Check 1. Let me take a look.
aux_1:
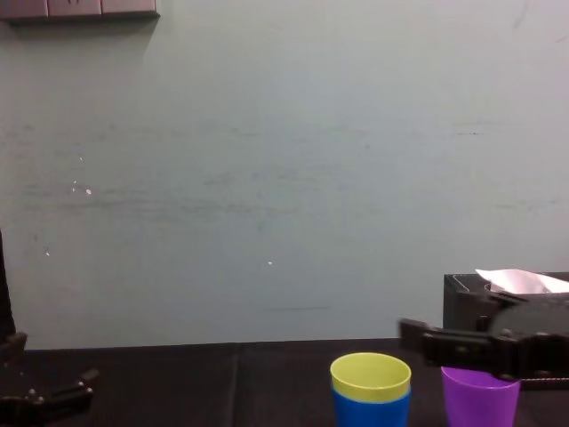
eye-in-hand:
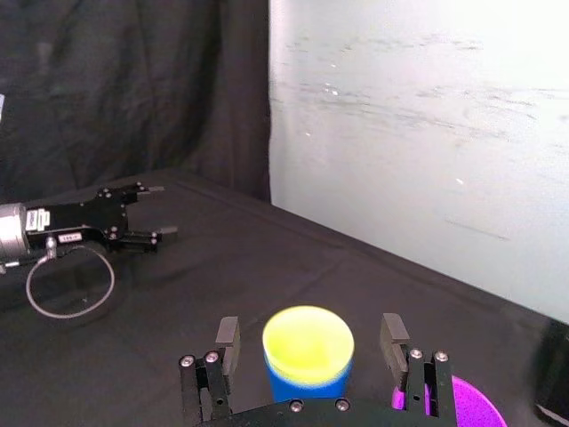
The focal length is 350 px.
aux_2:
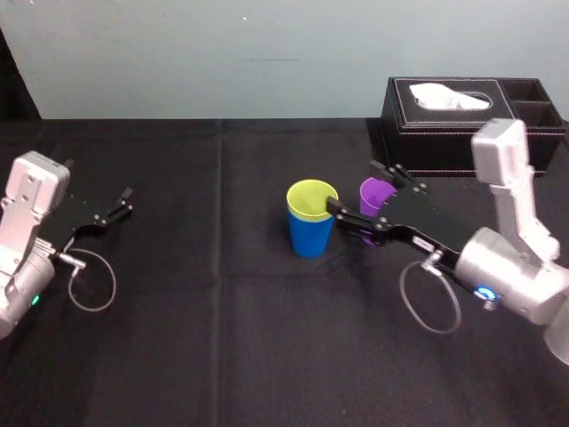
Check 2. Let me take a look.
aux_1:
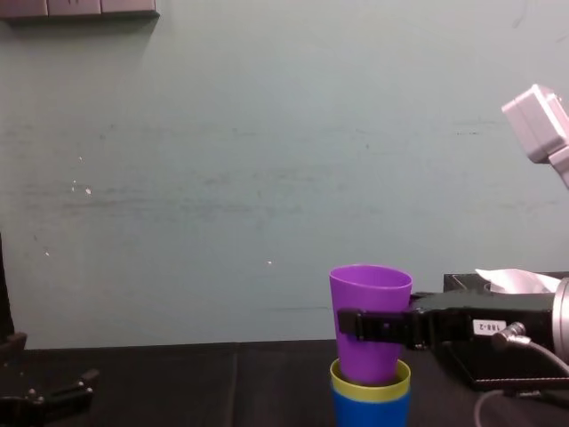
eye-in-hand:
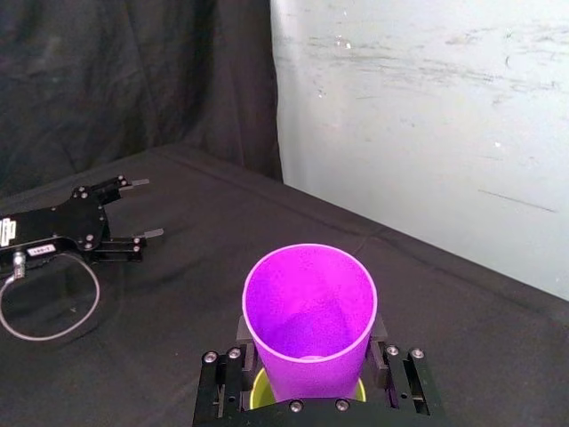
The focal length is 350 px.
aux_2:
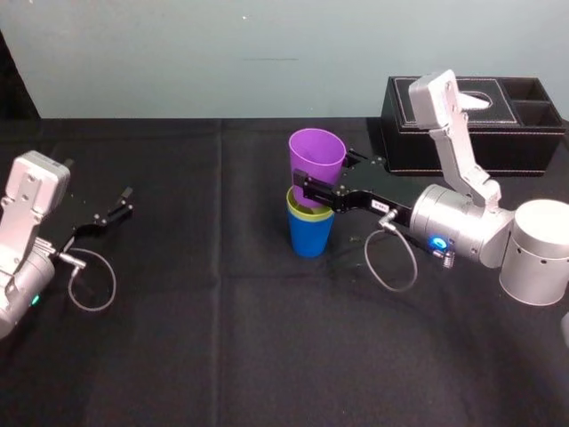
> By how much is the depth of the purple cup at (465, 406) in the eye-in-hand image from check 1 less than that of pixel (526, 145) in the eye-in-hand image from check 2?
31.4 cm.
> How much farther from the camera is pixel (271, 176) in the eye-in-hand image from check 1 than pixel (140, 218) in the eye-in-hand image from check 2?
53.0 cm.
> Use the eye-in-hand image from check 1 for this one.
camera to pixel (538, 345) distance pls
Approximately 35.8 cm.
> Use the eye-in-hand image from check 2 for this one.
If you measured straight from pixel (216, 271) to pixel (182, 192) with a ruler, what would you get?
Approximately 23.7 cm.
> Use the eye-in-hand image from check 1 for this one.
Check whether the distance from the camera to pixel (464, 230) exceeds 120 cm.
No.
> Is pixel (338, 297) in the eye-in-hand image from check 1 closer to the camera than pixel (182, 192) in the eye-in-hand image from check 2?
Yes.
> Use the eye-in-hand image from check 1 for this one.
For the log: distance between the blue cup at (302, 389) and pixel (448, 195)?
Approximately 58.6 cm.
